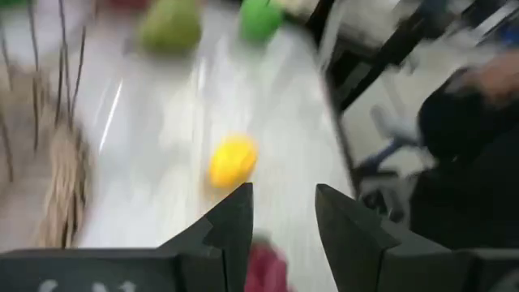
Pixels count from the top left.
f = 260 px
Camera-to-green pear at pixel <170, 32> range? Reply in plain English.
I'd say 13.6 inches.
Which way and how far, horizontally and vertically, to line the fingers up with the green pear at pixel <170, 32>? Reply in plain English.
Correction is 5.2 inches left and 3.2 inches up.
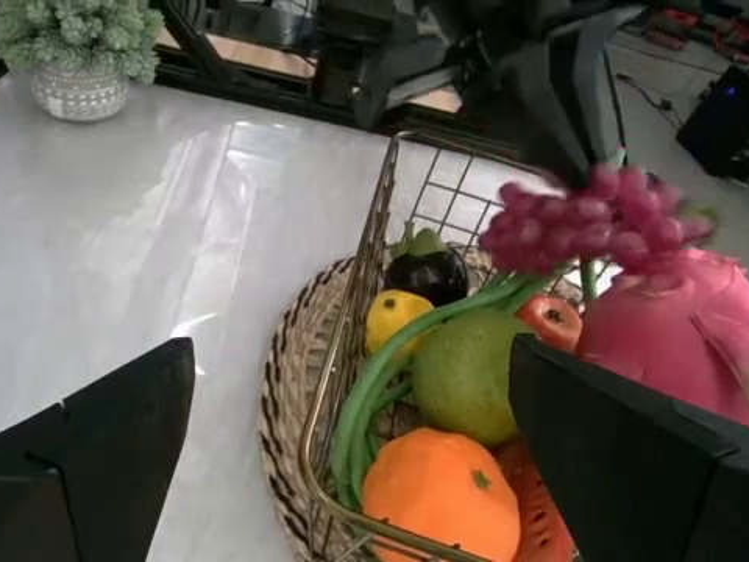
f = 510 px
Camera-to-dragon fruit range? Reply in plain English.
I'd say 8.3 inches.
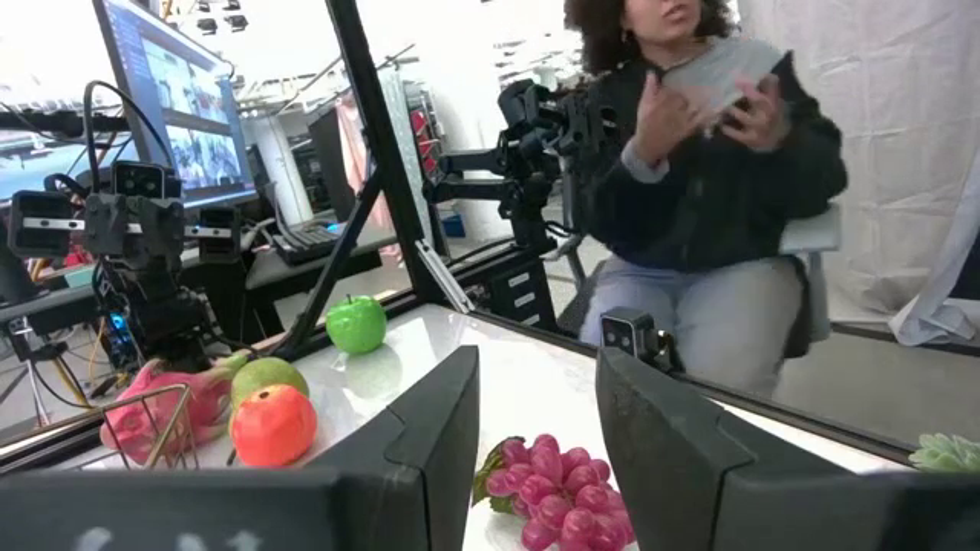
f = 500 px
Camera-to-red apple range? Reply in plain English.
I'd say 15.8 inches.
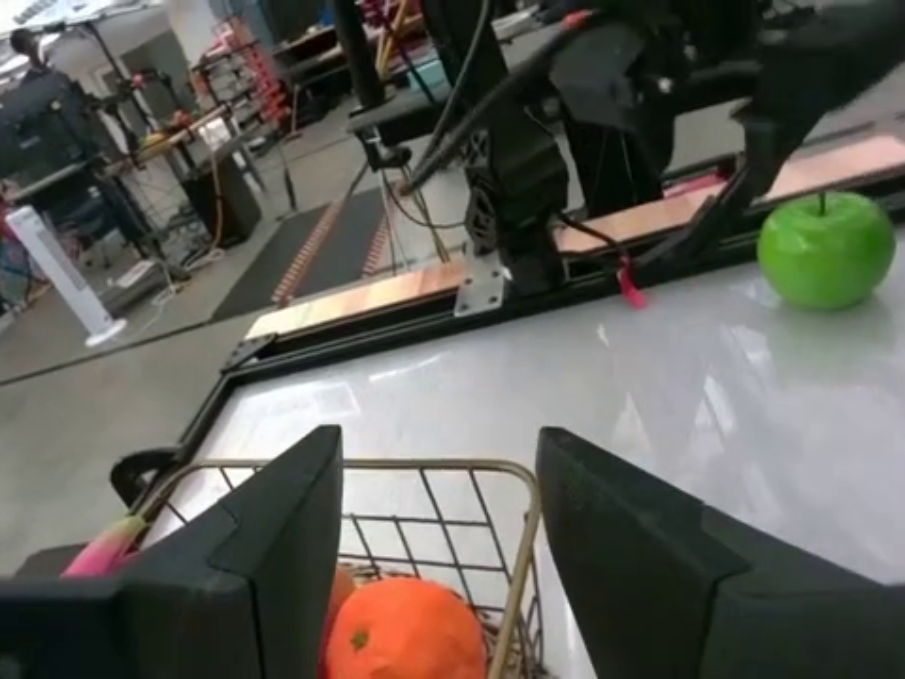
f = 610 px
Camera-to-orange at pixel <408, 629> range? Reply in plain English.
I'd say 10.4 inches.
